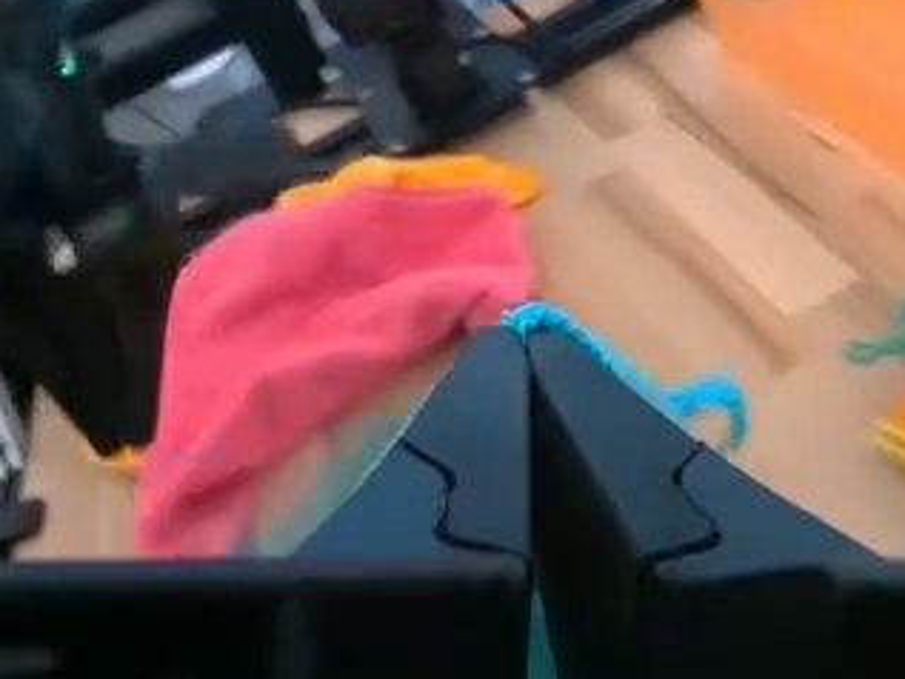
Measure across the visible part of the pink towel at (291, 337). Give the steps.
Actual span ≈ 23.6 cm
Edges: (138, 469), (465, 189)
Span in pixels = √((465 - 138)² + (469 - 189)²) = 430 px
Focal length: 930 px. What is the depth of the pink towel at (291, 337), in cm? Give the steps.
Depth = focal length × actual span / span in pixels = 930 × 23.6 / 430 = 51.0 cm
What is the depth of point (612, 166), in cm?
58.5
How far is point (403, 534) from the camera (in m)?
0.061
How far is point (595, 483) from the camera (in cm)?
7.2
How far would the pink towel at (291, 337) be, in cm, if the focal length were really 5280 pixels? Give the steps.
Depth = focal length × actual span / span in pixels = 5280 × 23.6 / 430 = 289.8 cm
